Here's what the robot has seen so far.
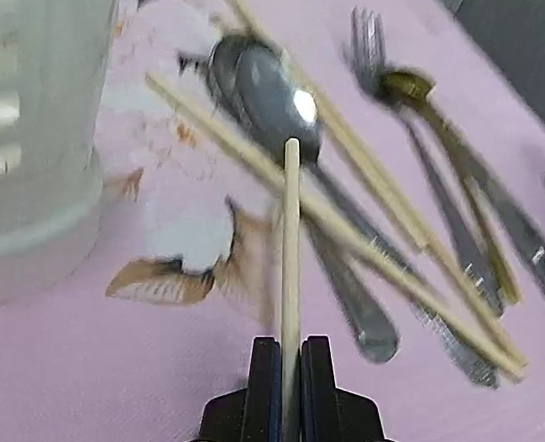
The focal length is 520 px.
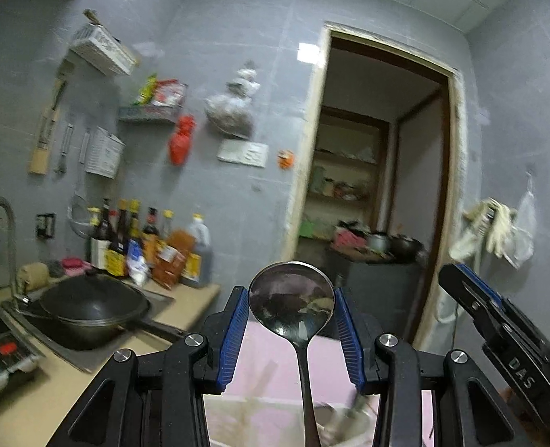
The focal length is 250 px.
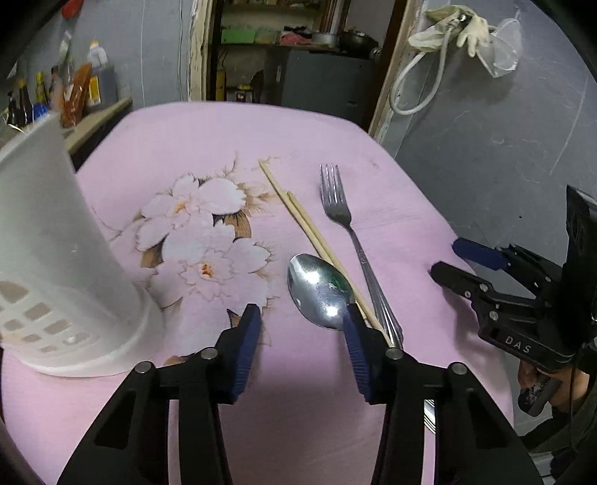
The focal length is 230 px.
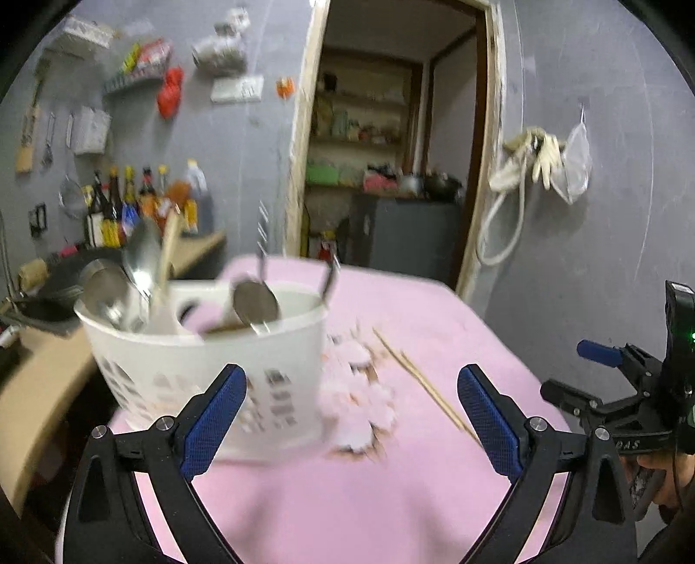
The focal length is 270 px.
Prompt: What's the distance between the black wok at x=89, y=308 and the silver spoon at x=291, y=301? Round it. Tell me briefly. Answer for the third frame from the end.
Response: Close to 0.53 m.

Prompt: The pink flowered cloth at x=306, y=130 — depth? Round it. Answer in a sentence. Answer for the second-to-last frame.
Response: I'd estimate 0.31 m.

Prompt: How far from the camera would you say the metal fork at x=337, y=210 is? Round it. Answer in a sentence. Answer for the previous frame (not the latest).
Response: The depth is 0.21 m.

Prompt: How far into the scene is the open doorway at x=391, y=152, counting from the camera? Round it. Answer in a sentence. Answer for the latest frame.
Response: I'd say 2.00 m.

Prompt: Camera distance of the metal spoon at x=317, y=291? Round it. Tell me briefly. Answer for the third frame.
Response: Roughly 0.14 m from the viewpoint.

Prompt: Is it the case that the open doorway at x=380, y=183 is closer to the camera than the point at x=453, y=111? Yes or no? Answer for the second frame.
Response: no

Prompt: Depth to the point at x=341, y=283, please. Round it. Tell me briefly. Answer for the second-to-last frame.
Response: About 0.15 m from the camera.

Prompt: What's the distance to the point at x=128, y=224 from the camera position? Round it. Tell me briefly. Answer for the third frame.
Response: 0.16 m, roughly.

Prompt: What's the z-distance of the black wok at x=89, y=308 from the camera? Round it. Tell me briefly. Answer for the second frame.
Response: 0.41 m or so.

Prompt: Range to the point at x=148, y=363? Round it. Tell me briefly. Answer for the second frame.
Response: Maybe 0.07 m.

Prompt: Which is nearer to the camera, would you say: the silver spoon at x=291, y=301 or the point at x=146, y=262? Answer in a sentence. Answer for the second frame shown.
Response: The silver spoon at x=291, y=301 is nearer.

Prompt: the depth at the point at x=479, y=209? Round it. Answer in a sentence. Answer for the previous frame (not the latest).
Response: I'd estimate 0.55 m.

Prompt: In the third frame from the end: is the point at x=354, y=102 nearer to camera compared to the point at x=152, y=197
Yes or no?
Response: no

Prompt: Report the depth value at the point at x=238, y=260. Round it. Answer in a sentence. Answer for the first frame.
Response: The depth is 0.17 m.

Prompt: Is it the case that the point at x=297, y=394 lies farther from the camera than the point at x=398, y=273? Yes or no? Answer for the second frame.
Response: no

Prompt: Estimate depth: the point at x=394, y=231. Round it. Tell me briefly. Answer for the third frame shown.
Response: About 0.20 m from the camera.

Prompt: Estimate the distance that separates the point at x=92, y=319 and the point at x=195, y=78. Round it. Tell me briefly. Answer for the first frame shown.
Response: 0.13 m

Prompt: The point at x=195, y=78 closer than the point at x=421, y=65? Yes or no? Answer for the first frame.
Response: yes

